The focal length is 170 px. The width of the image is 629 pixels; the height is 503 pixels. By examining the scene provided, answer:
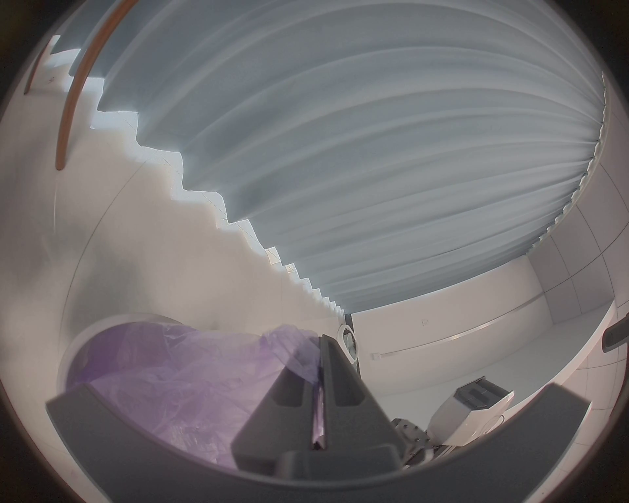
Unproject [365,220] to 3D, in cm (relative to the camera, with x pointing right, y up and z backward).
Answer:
(21.5, 13.1, -68.7)

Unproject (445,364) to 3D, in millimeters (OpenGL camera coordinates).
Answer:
(1431, -1233, -1349)

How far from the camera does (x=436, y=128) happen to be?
1.202 feet

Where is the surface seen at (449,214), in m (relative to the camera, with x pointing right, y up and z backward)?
(0.640, 0.179, -0.662)

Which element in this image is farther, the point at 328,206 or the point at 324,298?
the point at 324,298

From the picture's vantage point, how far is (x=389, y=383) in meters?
1.515

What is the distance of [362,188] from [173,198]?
0.643 meters

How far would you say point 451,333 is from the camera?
144.0 centimetres

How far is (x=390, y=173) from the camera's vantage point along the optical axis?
525 mm

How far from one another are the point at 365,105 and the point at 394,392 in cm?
236.5

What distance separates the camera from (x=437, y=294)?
5.345 ft

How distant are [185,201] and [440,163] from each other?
2.976ft

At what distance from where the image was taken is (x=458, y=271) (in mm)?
1225

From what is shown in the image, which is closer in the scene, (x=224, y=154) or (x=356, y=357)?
(x=224, y=154)

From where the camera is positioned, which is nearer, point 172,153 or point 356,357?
point 172,153

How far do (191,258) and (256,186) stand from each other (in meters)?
0.322

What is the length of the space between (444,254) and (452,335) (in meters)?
1.220

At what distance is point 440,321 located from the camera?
1.533 m

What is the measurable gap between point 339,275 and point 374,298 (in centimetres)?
69.4

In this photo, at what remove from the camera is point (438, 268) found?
112.4 cm

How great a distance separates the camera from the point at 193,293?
1.514ft

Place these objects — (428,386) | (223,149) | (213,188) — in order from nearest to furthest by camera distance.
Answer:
1. (223,149)
2. (213,188)
3. (428,386)

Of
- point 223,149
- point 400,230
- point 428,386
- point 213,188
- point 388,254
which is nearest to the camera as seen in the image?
point 223,149
